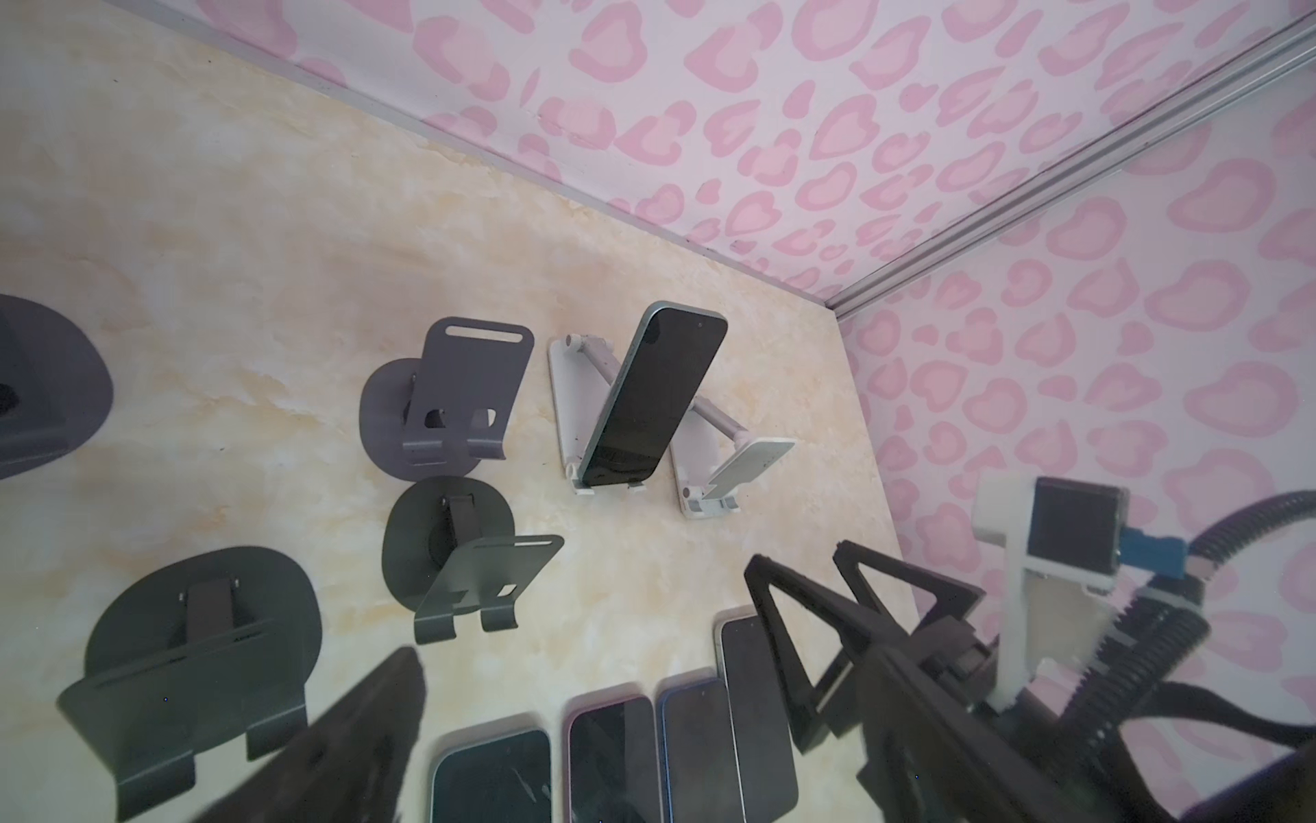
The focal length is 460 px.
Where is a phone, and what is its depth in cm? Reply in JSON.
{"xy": [678, 335], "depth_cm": 30.2}
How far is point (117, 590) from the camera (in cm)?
20.9
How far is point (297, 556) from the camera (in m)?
0.25
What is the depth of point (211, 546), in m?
0.23
